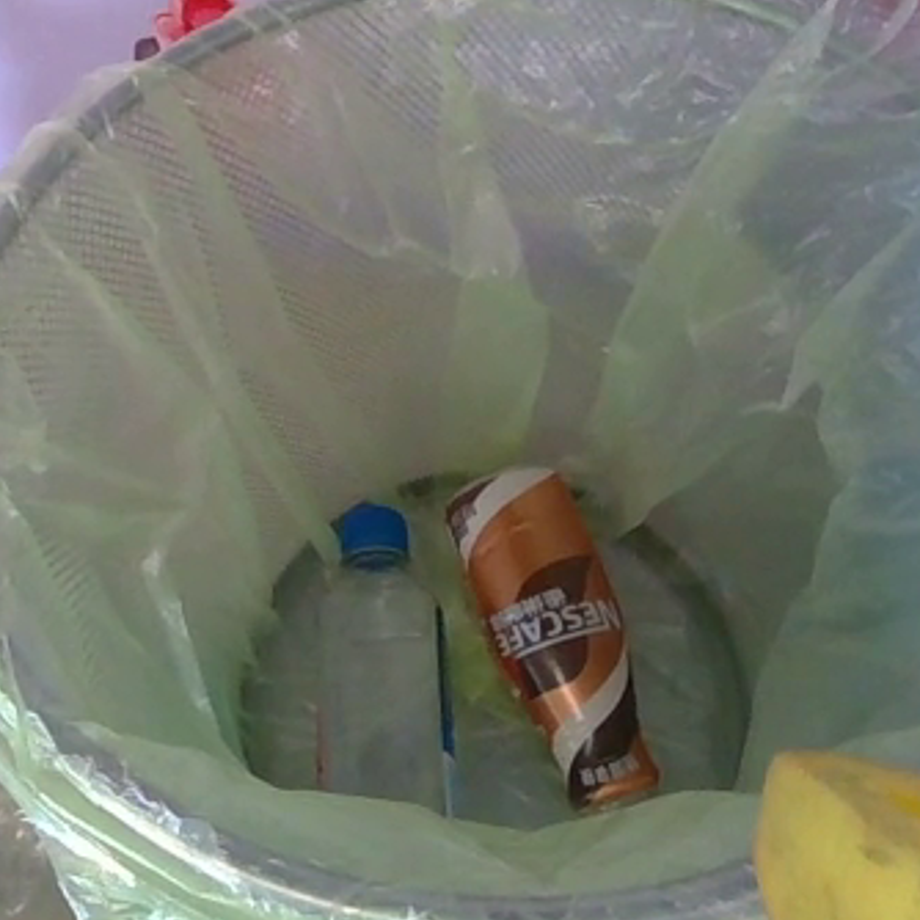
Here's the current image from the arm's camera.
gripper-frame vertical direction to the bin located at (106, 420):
down
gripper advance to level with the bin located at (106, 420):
212 mm
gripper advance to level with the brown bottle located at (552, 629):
283 mm
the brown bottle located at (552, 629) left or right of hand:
right
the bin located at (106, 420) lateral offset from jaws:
61 mm to the left
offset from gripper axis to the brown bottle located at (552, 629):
96 mm to the right and 193 mm down
